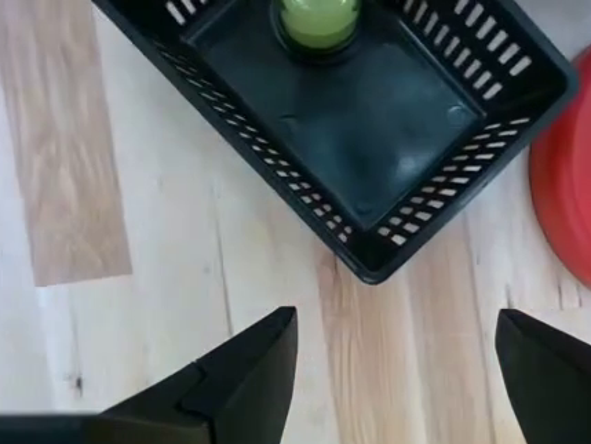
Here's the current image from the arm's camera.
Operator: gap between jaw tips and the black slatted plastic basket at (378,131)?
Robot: 13 cm
